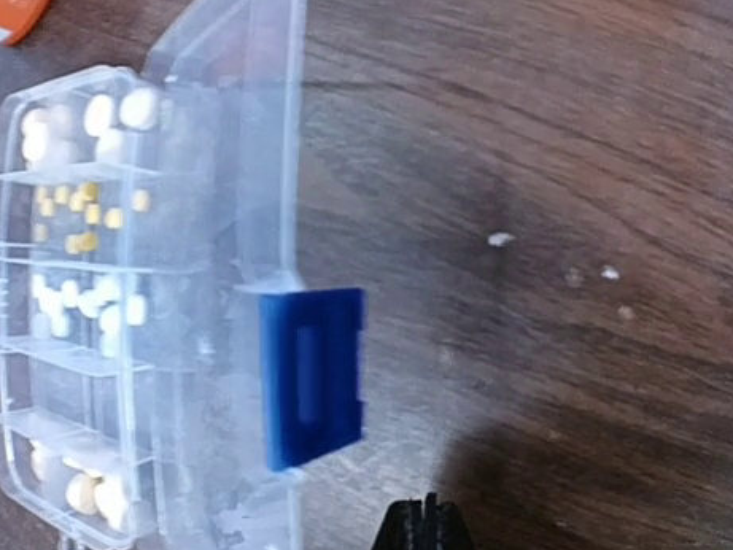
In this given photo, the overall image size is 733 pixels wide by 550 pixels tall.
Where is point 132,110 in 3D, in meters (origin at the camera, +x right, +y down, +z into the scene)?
(-0.061, -0.041, 0.127)

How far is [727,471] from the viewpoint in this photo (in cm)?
8.1

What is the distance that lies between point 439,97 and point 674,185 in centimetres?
4.9

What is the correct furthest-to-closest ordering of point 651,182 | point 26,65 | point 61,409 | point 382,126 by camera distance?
point 26,65 → point 61,409 → point 382,126 → point 651,182

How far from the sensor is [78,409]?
0.465ft

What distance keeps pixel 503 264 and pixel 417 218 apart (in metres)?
0.019

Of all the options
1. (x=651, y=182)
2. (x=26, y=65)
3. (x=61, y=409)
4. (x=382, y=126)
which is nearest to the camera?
(x=651, y=182)

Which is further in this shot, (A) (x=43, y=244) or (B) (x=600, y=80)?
(A) (x=43, y=244)

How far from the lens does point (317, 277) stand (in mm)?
115

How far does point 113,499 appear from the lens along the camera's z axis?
0.128 meters

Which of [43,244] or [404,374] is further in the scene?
[43,244]

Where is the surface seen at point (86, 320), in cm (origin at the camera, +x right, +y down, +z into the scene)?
(-8.0, 1.4, 14.0)

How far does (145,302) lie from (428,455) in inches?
2.97

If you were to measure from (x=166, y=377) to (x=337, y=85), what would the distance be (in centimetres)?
8.0

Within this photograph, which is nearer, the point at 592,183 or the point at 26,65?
the point at 592,183

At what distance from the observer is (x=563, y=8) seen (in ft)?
0.305

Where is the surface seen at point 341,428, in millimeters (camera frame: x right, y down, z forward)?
(-4, 23, 80)

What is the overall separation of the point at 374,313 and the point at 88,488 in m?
0.104

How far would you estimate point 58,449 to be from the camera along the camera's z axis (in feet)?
0.437

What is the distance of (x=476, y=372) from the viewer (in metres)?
0.101

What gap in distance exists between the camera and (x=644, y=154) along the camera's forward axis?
0.088m

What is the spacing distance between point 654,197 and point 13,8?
211 millimetres

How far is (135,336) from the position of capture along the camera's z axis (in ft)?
0.414
